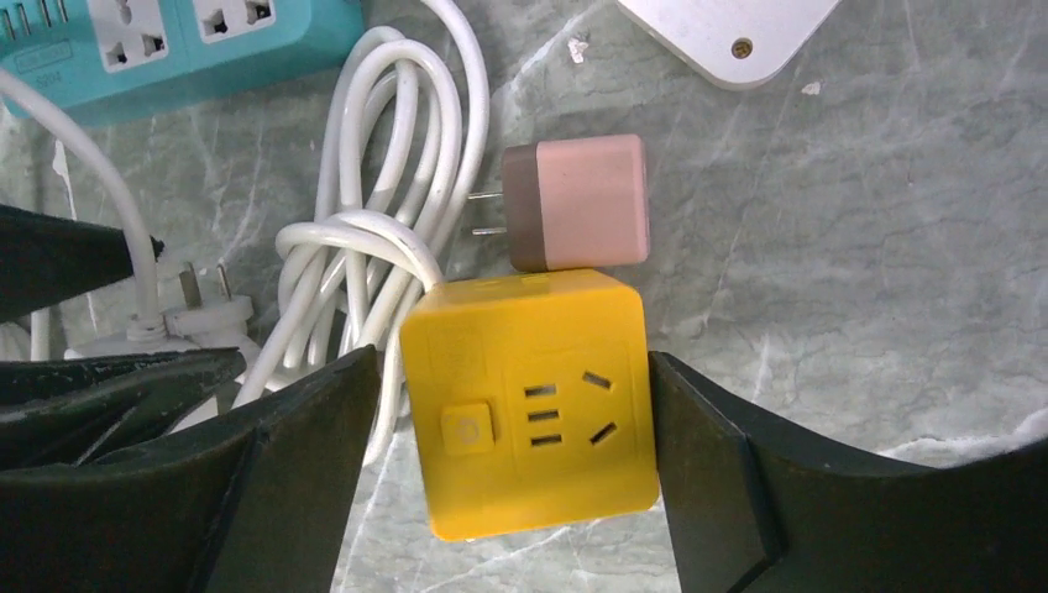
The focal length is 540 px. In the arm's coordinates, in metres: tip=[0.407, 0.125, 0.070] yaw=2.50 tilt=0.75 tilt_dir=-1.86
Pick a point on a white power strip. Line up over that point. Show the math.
White power strip: pixel (737, 37)
Where the gripper would land: (513, 361)
Gap right in the picture ≈ 0.055 m
Gap up in the picture ≈ 0.091 m
Picture right, in the arm's axes = (cos(yaw), sin(yaw)) = (cos(2.50), sin(2.50)) = (-0.801, 0.598)
Picture up, in the arm's axes = (-sin(yaw), cos(yaw)) = (-0.598, -0.801)
Move = gap right · picture right + gap up · picture up = 0.055 · (-0.801, 0.598) + 0.091 · (-0.598, -0.801) = (-0.098, -0.040) m
New position = tip + move = (0.407, 0.125) + (-0.098, -0.040) = (0.309, 0.085) m
Length of the move = √((-0.098)² + (-0.040)²) = 0.106 m
Already lined up (within 0.02 m)? 0.106 ≥ 0.02, so no
